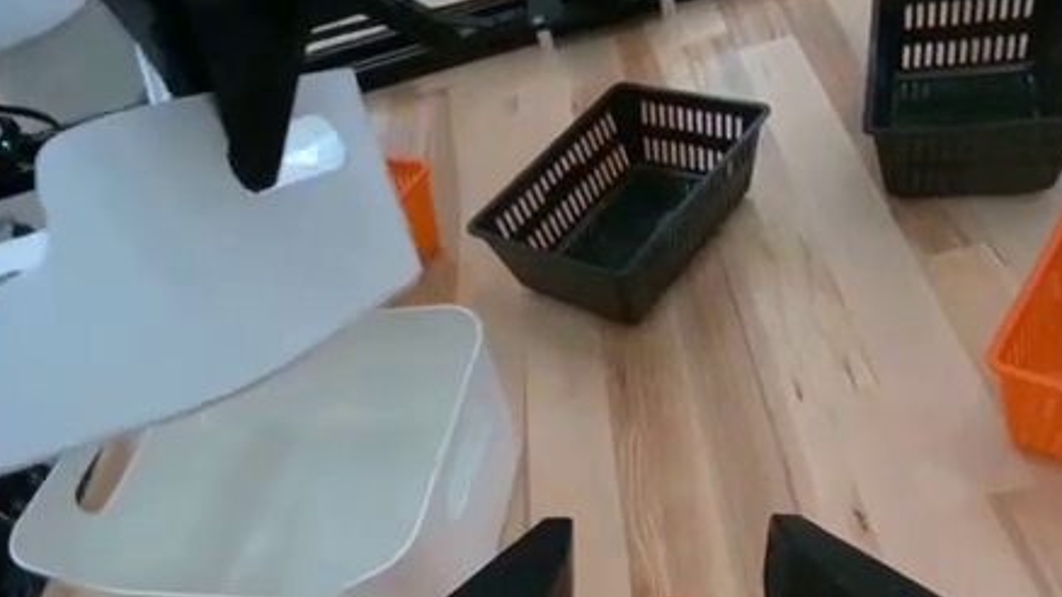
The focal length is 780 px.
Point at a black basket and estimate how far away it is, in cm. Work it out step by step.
Pixel: (597, 226)
Edge pixels: (536, 290), (727, 99)
Apparent span = sqrt((727 - 536)^2 + (290 - 99)^2) = 270 px
Actual span ≈ 16.5 cm
Distance from the camera = focal length * actual span / apparent span = 780 * 16.5 / 270 = 47.7 cm
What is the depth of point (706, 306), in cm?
43.5
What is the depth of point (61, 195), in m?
0.221
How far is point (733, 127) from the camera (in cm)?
47.5
